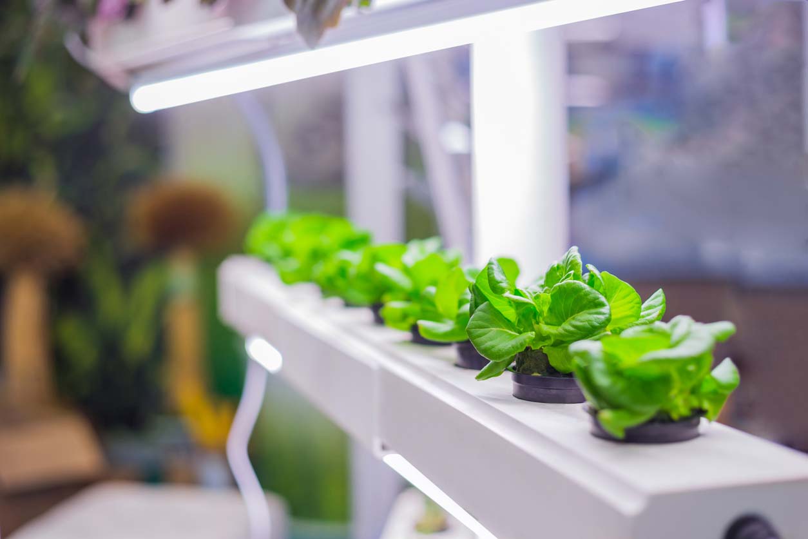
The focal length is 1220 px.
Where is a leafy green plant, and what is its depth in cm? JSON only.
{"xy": [550, 314], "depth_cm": 67.6}
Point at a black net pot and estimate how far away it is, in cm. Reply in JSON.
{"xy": [651, 431], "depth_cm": 61.5}
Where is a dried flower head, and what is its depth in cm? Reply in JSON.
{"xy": [182, 216], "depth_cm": 298.9}
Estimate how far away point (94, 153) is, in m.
3.165
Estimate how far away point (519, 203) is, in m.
0.919
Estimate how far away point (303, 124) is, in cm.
296.4
